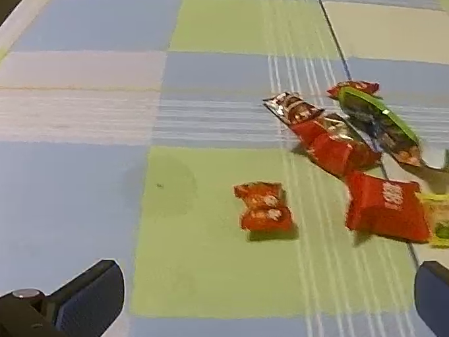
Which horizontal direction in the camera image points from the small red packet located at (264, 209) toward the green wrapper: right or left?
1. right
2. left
1.
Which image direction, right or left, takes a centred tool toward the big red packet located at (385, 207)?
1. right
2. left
1.
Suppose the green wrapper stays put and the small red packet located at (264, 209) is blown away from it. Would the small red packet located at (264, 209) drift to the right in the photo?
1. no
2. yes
1.
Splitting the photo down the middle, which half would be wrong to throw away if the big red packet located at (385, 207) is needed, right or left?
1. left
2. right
2.
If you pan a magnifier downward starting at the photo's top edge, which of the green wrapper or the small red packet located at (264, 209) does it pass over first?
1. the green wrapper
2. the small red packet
1.
